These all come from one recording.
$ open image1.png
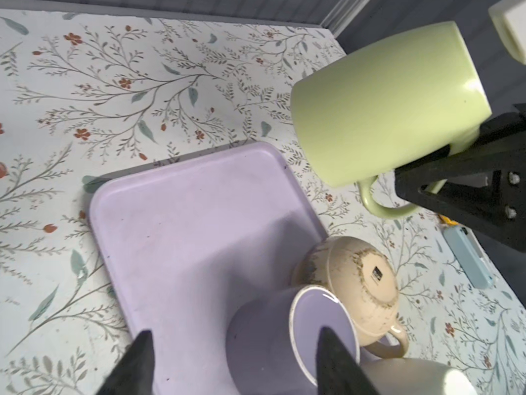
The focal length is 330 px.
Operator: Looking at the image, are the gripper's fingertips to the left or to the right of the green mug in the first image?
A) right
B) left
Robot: B)
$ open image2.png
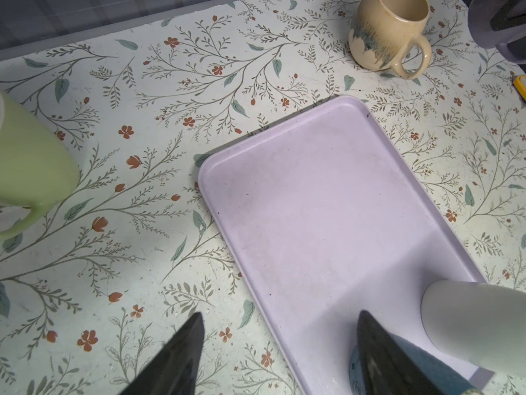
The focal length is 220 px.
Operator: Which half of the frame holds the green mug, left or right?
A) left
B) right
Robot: A)
